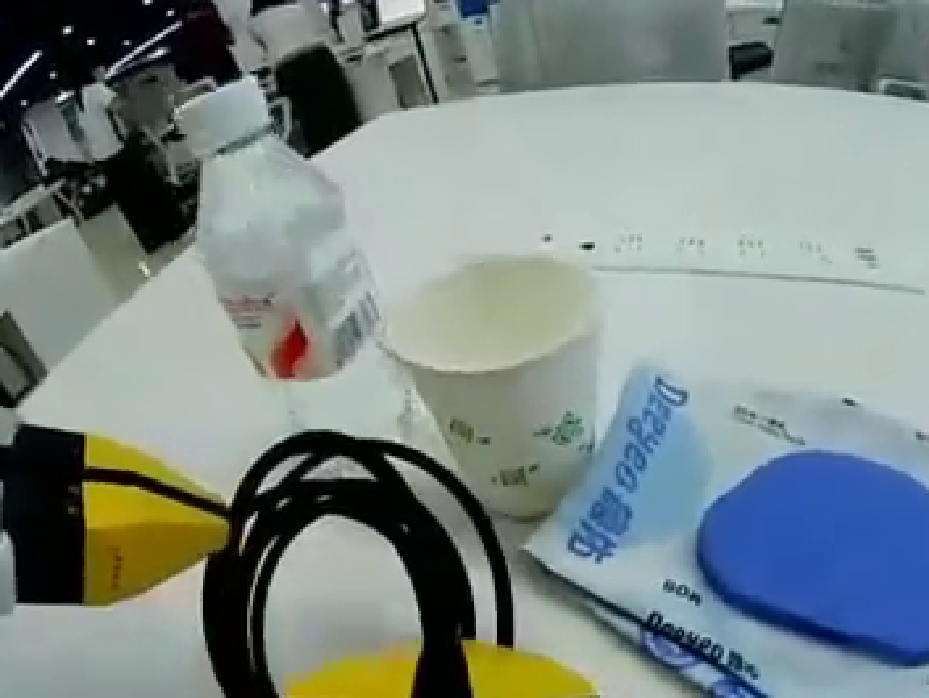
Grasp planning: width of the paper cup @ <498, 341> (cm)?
Approximately 7.2 cm.
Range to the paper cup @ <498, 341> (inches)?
It's 7.7 in away.
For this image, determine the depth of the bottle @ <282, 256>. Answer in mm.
It's about 216 mm away.
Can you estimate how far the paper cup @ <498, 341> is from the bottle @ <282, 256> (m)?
It comes to 0.094 m.
